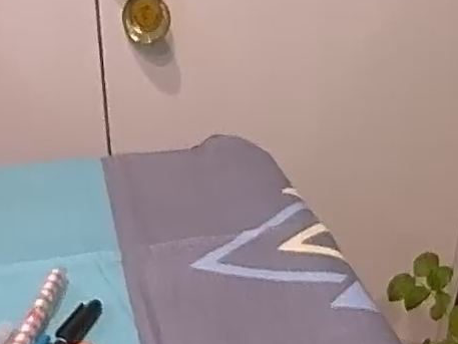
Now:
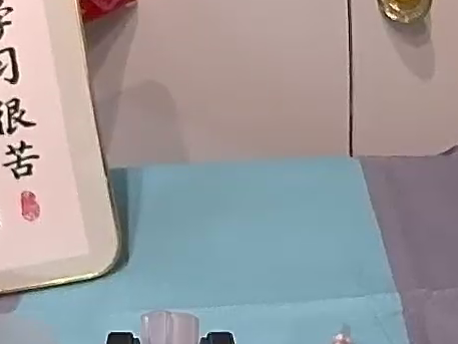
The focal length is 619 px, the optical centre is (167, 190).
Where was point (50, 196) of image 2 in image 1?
out of view
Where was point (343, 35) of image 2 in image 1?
[96, 60]
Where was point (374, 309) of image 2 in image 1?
[97, 261]
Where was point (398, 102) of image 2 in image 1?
[150, 117]
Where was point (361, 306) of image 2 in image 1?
[86, 259]
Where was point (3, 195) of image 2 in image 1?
out of view
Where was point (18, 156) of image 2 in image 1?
out of view
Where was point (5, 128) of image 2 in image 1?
out of view
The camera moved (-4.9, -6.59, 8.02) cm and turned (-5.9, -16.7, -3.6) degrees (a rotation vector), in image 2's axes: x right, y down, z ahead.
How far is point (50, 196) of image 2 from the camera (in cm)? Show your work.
In image 1: out of view, so can't triangulate
Estimated depth ≈ 41.6 cm
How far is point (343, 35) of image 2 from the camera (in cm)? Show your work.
In image 1: (96, 60)
Lens distortion: too large to triangulate
Estimated depth ≈ 62.6 cm
